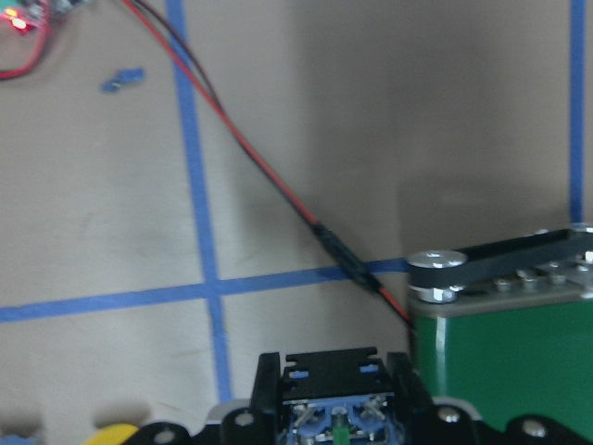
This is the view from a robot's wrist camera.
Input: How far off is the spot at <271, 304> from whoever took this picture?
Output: About 27.4 cm
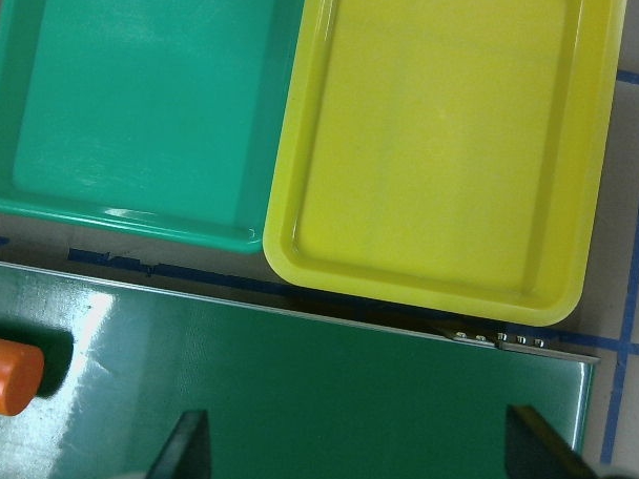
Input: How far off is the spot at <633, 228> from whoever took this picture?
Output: About 42.7 cm
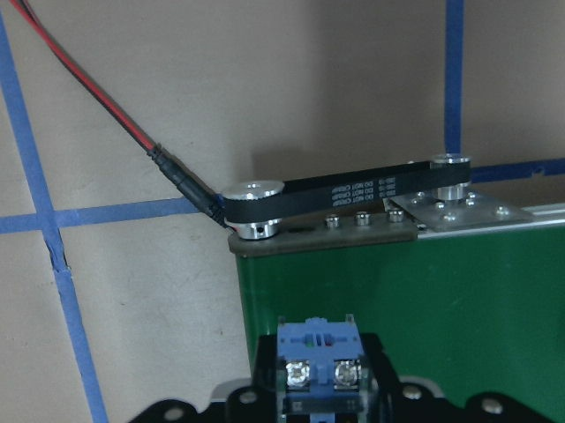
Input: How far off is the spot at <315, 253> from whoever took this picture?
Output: About 17.6 cm
